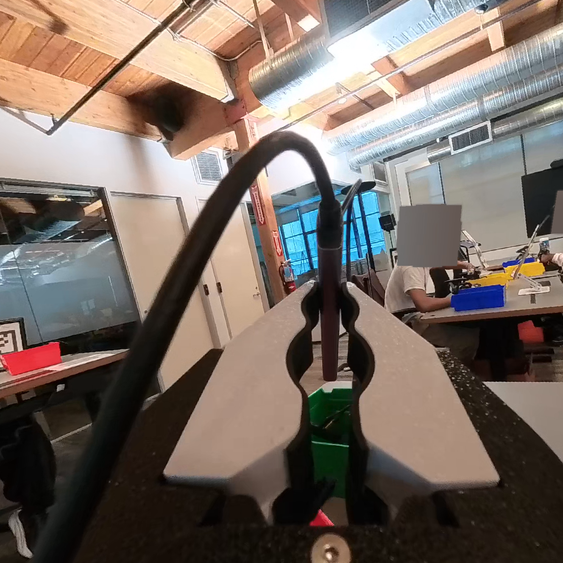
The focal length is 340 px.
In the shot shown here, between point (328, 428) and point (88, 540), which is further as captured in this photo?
point (328, 428)

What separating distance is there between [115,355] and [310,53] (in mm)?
2589

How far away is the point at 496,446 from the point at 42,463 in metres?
2.232

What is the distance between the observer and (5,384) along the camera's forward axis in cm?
144.4

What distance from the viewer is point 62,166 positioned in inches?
155.58

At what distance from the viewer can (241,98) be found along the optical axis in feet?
13.462

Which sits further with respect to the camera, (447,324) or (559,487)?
(447,324)

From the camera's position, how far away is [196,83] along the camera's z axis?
145.64 inches

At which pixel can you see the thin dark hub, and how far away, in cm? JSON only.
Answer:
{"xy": [329, 308], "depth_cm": 12.6}

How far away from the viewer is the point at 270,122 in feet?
17.253

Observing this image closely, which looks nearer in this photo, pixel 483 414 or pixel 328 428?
pixel 483 414

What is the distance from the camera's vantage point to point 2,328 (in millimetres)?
2297

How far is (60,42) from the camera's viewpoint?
3.538 meters

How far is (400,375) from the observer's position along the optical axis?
0.265 ft

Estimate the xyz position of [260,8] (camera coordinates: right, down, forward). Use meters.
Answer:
(-0.128, -2.421, 3.429)

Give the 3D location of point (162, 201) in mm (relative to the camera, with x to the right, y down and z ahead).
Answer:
(-1455, -985, 4795)

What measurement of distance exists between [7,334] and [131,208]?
246.9 centimetres

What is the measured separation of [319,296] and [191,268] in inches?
2.85
